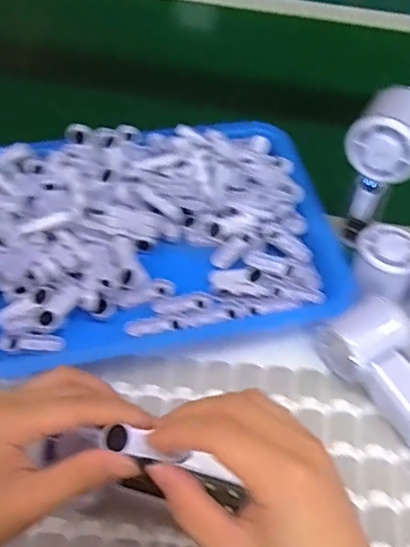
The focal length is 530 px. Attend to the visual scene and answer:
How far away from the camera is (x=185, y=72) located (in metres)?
1.20

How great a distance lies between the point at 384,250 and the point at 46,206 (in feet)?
1.04

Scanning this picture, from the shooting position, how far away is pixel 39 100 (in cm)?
104.2

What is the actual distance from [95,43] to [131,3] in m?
0.10

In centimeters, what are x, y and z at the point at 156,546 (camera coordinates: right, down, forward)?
(-3.5, 19.6, 36.4)

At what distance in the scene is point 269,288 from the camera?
486 mm

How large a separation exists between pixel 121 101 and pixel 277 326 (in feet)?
2.88

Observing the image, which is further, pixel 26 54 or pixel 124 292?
pixel 26 54

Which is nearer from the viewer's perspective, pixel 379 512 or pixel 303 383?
pixel 379 512

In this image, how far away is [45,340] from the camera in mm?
453

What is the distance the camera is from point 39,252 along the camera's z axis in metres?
0.48

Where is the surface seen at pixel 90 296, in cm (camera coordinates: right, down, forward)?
(-9.6, 2.0, 45.3)

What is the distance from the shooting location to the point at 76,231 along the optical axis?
0.49 metres

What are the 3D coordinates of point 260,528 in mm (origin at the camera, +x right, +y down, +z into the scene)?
(25, 116, 230)

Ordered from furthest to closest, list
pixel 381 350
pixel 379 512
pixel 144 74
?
pixel 144 74 > pixel 381 350 > pixel 379 512

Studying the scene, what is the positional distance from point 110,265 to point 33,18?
23.93 inches

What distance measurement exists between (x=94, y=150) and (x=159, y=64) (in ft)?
2.25

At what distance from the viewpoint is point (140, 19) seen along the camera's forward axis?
1.03m

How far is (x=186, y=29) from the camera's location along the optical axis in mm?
1100

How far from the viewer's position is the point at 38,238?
0.49m

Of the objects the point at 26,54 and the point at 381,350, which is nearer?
the point at 381,350

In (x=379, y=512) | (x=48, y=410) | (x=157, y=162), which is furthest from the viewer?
(x=157, y=162)

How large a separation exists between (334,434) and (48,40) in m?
0.85
